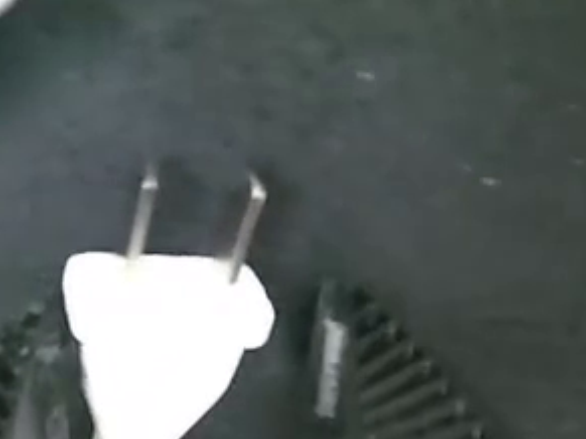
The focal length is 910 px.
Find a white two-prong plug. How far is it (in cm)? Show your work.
Location: (166, 327)
Opposite edges: (82, 357), (260, 345)
Span in the image = √((260 − 82)² + (357 − 345)²) = 178 px
True span ≈ 2.3 cm
Distance from the camera = focal length × true span ÷ span in the image = 910 × 2.3 ÷ 178 = 11.8 cm
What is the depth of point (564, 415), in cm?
13.2
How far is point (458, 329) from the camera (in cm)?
12.4
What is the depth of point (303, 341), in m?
0.12
